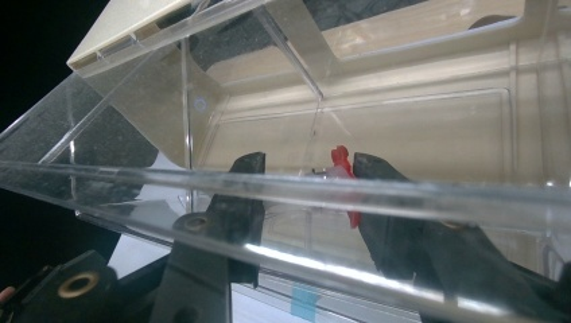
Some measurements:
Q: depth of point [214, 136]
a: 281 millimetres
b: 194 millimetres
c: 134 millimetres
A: a
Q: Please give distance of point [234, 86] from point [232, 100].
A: 14 millimetres
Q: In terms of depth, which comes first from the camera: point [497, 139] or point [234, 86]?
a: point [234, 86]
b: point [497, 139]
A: b
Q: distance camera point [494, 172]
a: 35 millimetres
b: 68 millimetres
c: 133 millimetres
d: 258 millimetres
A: c
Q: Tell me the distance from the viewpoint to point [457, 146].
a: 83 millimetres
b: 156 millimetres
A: b
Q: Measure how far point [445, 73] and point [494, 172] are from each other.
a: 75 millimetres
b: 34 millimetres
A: a
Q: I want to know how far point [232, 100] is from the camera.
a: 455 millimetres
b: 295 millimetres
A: b
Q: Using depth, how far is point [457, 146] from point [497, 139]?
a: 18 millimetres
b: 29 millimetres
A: a
